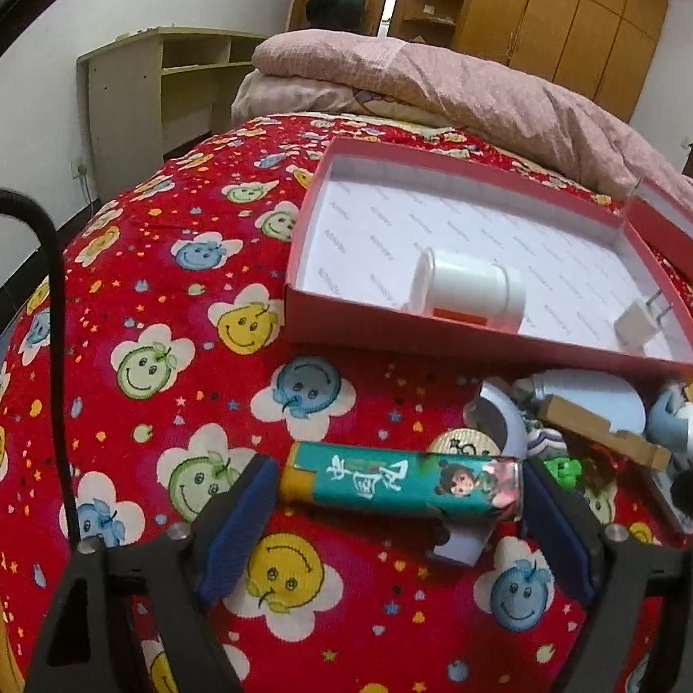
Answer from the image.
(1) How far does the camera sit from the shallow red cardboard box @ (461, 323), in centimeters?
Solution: Looks like 12.9 centimeters.
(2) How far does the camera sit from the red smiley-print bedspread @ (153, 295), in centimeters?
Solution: Looks like 14.2 centimeters.
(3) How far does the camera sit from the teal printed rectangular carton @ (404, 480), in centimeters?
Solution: Looks like 10.7 centimeters.
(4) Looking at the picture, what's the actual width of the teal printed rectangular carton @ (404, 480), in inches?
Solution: I'd put it at 0.9 inches.
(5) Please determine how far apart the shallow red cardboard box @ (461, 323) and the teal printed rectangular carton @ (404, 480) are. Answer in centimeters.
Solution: roughly 6.1 centimeters
